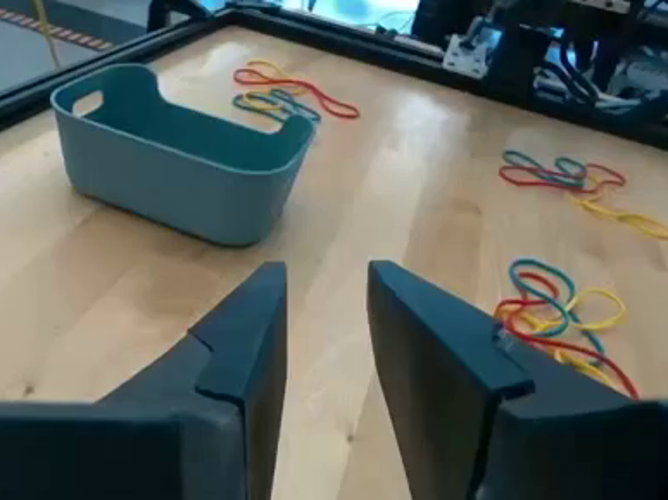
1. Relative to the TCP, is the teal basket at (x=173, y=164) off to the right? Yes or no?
No.
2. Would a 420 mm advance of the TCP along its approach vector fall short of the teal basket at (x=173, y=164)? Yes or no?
No.
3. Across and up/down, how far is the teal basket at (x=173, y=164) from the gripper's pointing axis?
67 mm left, then 32 mm down.
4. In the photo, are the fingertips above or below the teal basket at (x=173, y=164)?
Below.
